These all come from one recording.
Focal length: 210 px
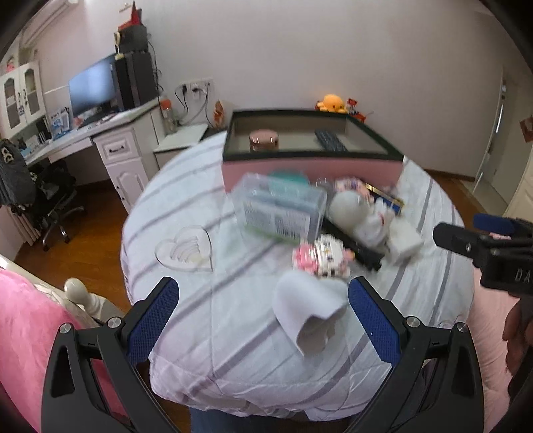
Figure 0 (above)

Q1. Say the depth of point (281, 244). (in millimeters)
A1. 213 millimetres

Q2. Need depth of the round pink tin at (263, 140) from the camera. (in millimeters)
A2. 283 millimetres

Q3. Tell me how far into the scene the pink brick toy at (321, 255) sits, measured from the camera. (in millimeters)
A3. 176 millimetres

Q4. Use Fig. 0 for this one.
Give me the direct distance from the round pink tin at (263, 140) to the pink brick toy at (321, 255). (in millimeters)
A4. 188 millimetres

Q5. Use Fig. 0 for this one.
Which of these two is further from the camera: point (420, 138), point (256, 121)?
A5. Point (420, 138)

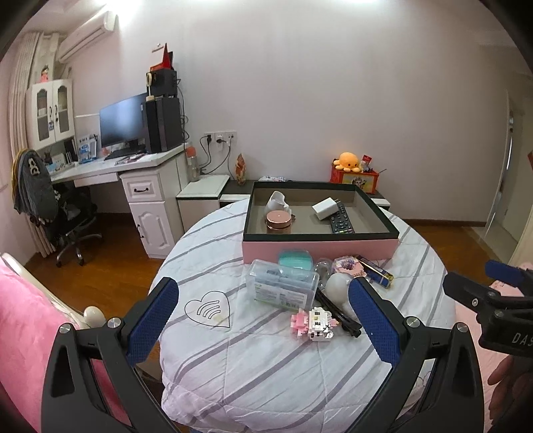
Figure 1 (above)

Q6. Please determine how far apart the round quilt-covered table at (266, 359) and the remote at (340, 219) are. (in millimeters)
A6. 324 millimetres

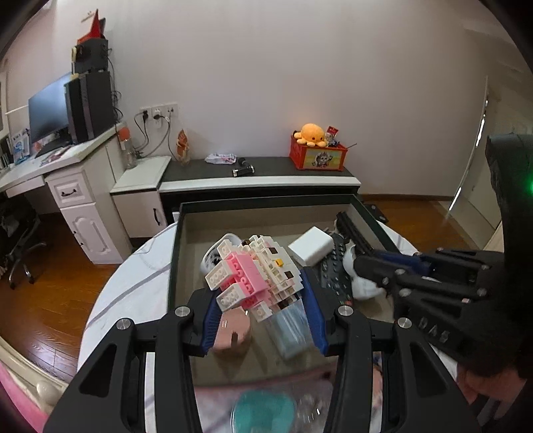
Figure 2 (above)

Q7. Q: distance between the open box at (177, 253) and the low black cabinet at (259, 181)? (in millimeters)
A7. 888 millimetres

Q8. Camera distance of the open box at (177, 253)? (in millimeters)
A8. 223 millimetres

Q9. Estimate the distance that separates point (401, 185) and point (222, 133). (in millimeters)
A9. 1800 millimetres

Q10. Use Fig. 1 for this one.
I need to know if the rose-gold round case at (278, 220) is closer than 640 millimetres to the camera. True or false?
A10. True

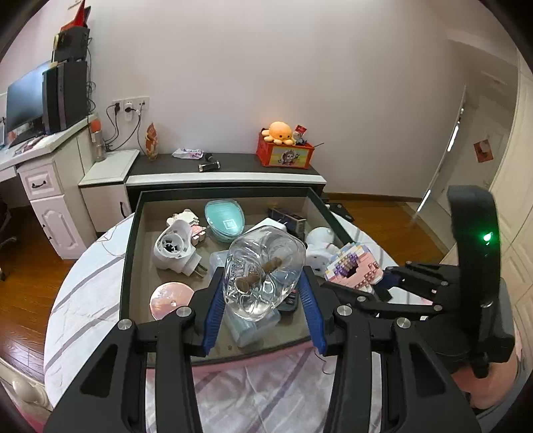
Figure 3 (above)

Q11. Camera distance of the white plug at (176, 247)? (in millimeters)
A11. 221 millimetres

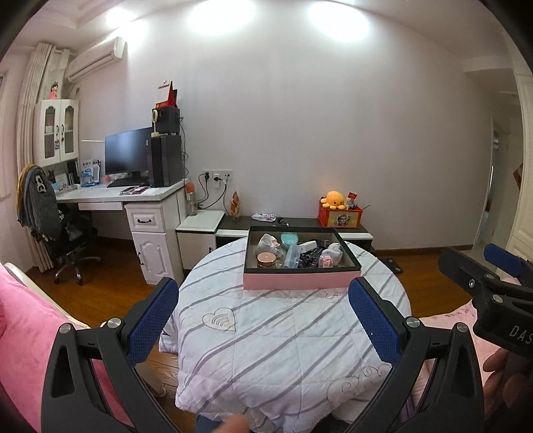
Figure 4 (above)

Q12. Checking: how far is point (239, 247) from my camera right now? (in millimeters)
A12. 638 millimetres

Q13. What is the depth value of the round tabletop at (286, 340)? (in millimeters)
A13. 319 millimetres

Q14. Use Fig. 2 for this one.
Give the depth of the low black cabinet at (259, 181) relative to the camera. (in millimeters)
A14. 1075 millimetres

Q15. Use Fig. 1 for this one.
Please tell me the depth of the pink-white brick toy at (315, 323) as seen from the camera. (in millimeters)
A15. 214 millimetres

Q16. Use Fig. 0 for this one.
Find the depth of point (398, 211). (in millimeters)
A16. 236 millimetres

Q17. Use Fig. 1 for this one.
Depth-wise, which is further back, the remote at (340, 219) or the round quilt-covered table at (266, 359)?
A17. The remote

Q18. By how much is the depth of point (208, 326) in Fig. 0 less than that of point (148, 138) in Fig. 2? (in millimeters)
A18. 950 millimetres

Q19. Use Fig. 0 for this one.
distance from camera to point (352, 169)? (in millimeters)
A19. 269 millimetres

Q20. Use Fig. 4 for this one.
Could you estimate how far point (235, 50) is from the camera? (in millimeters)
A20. 1263 millimetres

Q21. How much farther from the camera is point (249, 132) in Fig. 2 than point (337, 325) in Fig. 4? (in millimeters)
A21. 886 millimetres

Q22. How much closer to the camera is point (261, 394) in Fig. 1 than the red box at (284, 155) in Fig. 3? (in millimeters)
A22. 1075 millimetres

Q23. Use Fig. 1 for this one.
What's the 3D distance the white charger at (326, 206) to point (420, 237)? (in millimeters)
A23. 256 millimetres

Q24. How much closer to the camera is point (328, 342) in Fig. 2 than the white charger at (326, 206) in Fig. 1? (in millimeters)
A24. 377 millimetres

